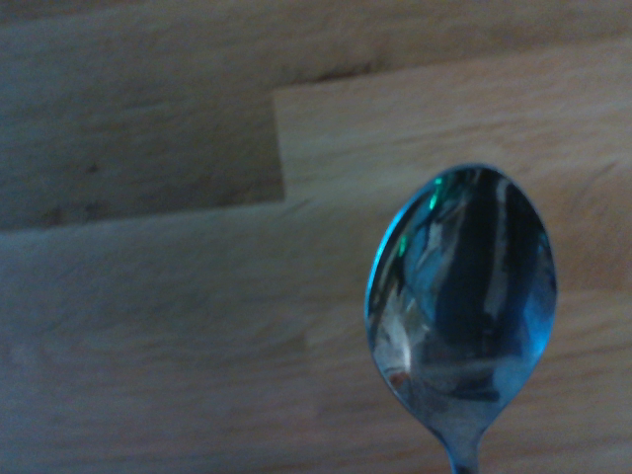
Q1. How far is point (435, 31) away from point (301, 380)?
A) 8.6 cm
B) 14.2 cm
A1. B

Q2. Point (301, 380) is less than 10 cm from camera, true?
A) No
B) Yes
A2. A

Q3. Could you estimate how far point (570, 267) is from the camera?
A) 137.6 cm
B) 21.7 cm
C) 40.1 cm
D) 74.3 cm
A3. B

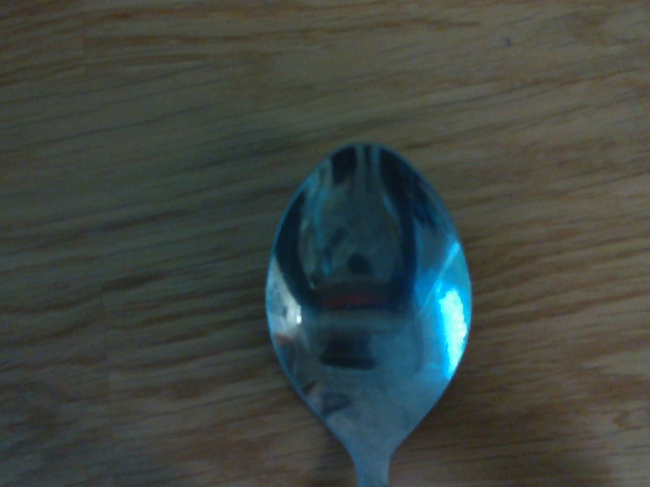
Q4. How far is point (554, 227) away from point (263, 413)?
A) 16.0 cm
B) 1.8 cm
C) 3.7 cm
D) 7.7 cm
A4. D

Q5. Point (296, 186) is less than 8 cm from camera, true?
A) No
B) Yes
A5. A

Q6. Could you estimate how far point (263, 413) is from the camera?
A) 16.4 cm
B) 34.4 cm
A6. A

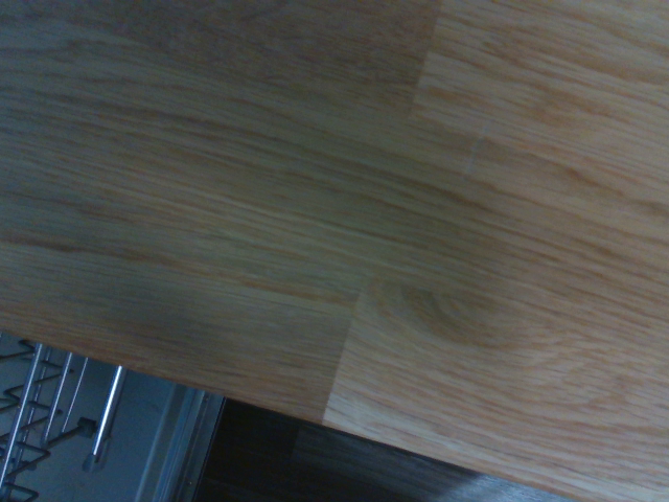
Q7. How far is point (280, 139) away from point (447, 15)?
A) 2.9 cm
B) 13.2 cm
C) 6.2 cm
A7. C

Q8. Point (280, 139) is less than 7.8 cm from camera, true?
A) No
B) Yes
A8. A

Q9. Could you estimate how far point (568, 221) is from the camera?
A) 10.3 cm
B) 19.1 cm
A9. B

